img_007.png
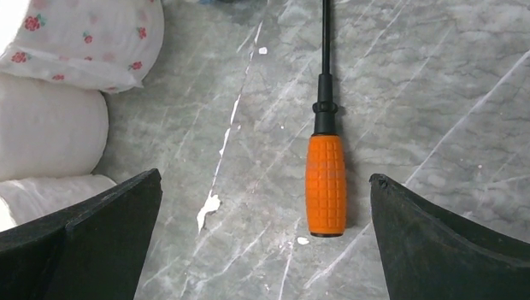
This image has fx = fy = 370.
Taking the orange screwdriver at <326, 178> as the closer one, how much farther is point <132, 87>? Around 109 millimeters, I think.
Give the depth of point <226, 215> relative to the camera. Roughly 294 millimeters from the viewpoint.
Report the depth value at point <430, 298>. 90 millimeters.
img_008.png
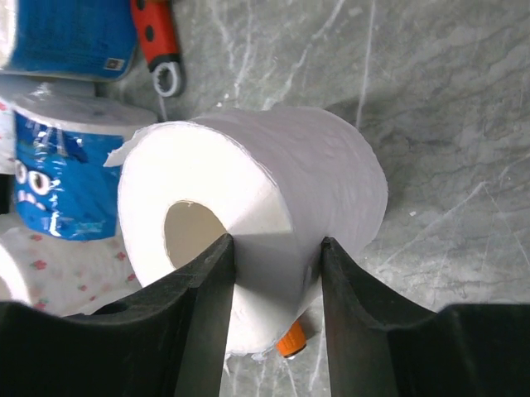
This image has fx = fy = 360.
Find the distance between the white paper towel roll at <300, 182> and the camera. It's about 137 millimeters away.
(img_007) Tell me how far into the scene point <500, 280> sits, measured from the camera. 61 millimeters.
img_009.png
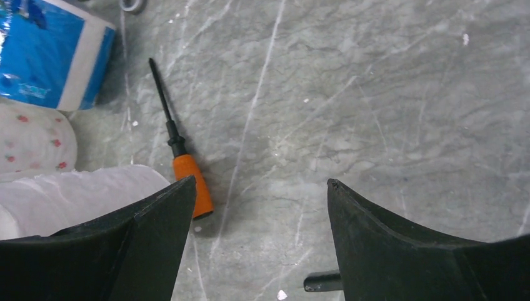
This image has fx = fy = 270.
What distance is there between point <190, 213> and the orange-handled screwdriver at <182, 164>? Straight line: 134 millimeters.
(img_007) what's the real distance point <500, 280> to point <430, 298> Close to 32 millimeters.
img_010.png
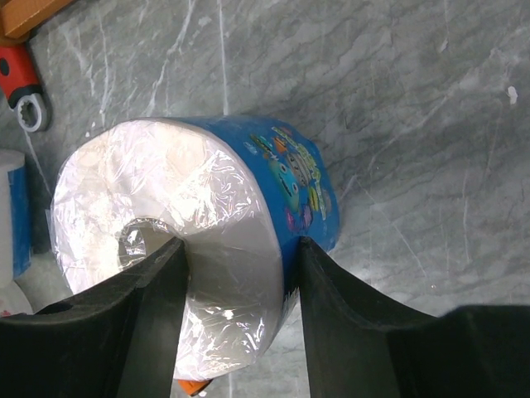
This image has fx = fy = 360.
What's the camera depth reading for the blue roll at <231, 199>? Close to 124 millimeters.
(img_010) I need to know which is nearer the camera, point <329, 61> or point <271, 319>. Point <271, 319>.
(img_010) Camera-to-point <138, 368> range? It's about 82 millimeters away.
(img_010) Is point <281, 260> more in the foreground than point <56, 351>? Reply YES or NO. NO
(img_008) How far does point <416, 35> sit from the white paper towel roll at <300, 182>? Close to 140 millimeters.
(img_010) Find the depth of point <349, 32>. It's about 193 millimeters away.
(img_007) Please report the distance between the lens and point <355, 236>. I'd estimate 247 millimeters.
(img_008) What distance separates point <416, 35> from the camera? 208 millimeters from the camera.
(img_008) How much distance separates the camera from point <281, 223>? Approximately 128 millimeters.
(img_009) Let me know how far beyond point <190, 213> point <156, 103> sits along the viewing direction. Point <156, 103> is farther by 163 millimeters.
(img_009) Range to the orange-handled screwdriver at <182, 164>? 267 millimeters, roughly.
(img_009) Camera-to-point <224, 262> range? Roughly 274 millimeters.
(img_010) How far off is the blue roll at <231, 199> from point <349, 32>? The distance is about 127 millimeters.
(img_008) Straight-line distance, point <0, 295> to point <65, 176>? Around 174 millimeters, point to point.
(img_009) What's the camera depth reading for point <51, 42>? Close to 248 millimeters.
